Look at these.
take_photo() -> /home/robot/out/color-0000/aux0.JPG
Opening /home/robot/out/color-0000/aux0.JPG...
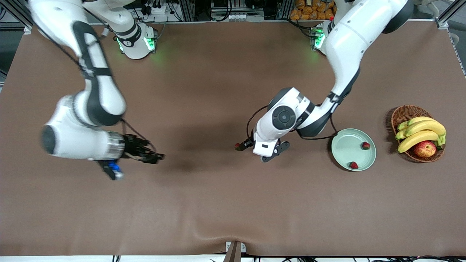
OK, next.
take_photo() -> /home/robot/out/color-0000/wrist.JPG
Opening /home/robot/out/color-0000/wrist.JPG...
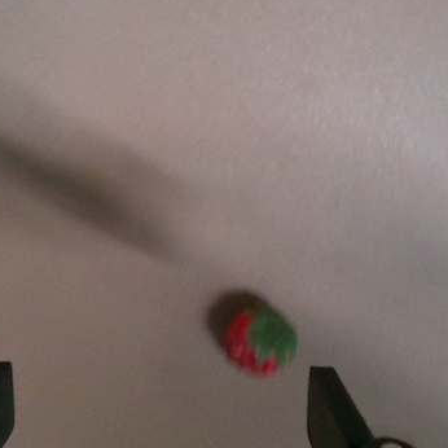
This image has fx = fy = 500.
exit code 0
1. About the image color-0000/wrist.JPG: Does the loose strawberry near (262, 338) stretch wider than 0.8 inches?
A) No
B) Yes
B)
